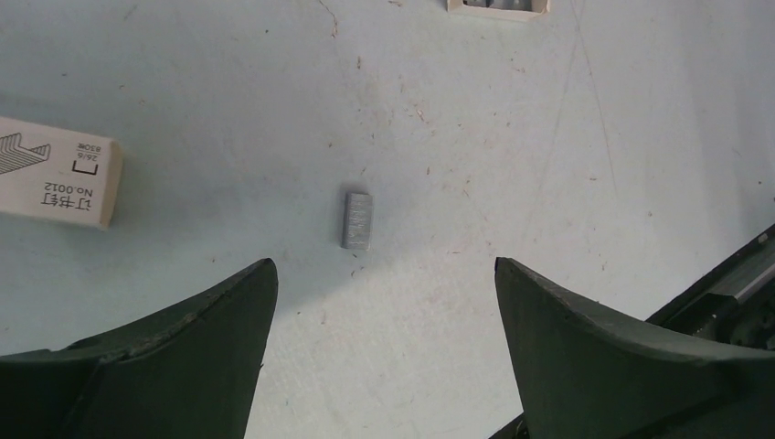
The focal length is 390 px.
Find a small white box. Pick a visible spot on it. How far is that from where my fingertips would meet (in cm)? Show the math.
Where the fingertips would meet: pixel (385, 267), depth ≈ 14.9 cm
Small white box: pixel (60, 164), depth ≈ 13.0 cm
Ahead = object depth − fingertip depth = 13.0 − 14.9 = -1.9 cm
Right of the fingertips ≈ -10.8 cm
Down from the fingertips ≈ -3.7 cm
Straight-line distance = √(ahead² + right² + down²) = √((-1.9)² + (-10.8)² + (-3.7)²) = 11.6 cm
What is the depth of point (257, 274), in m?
0.127
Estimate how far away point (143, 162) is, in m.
0.154
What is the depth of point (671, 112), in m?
0.285
